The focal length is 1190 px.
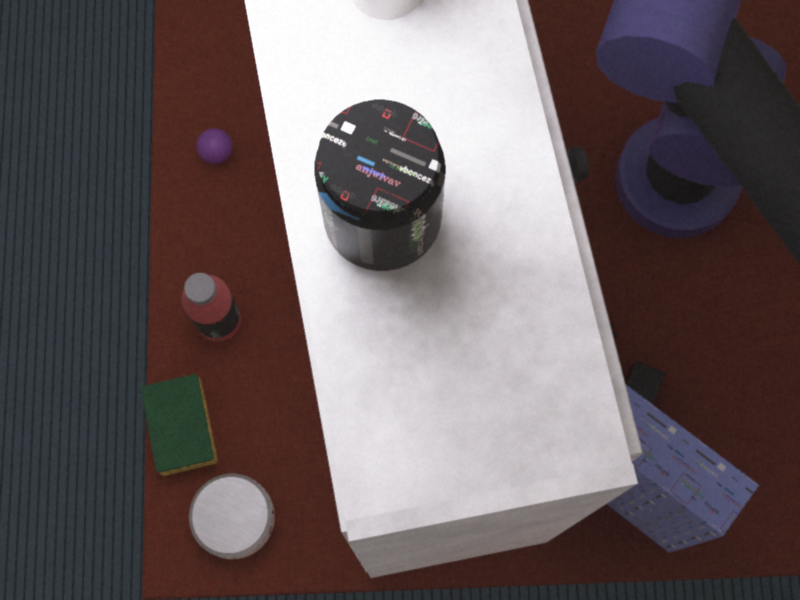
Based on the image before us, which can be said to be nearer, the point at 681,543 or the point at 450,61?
the point at 450,61

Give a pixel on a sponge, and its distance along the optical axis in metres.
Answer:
[179, 425], 1.242 metres

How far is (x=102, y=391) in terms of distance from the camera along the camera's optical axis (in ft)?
7.189

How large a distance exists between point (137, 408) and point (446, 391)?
4.950 feet

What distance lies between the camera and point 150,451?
126.6cm

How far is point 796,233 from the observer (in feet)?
3.443

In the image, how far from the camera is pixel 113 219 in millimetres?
2282

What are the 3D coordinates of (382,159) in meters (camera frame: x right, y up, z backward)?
(-0.010, 0.082, -0.698)

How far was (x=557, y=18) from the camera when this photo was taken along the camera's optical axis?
1.403 metres

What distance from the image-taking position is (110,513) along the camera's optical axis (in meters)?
2.131

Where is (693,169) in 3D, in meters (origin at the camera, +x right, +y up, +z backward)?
(0.289, 0.129, -1.172)

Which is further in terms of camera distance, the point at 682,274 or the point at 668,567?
the point at 682,274

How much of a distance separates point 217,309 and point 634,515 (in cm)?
47.1

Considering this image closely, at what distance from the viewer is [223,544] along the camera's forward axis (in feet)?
3.953

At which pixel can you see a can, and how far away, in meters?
(231,516), 1.212 meters

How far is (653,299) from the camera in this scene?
1.309 m

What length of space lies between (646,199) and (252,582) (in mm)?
588

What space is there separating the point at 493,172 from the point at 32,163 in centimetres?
170.2

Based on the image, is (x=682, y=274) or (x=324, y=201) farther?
(x=682, y=274)
